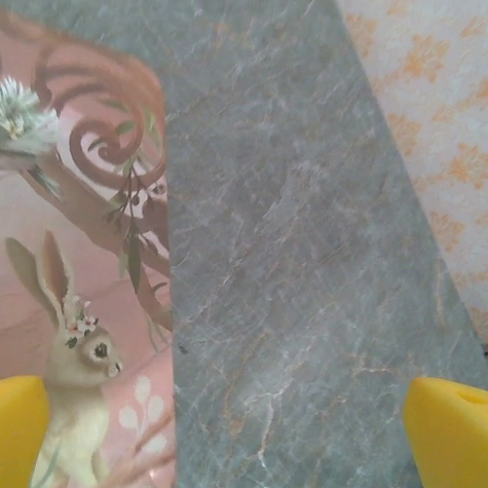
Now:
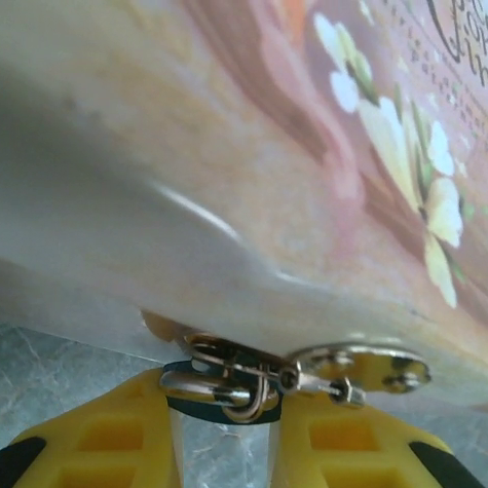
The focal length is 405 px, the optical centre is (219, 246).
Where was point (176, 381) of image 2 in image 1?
moved
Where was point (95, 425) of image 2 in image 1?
on the gripper
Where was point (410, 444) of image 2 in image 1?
on the gripper
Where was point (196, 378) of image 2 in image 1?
moved
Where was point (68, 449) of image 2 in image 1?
on the gripper
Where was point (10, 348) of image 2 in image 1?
out of view
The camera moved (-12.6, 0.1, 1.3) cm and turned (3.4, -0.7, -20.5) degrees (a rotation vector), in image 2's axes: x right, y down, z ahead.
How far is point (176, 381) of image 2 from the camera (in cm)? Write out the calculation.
Same point in image 1: it moved, so can't triangulate
Depth by eye ≈ 7.1 cm
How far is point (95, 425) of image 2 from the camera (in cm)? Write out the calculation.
Same point in image 1: it moves with the camera, so can't triangulate
Depth by eye ≈ 6.9 cm
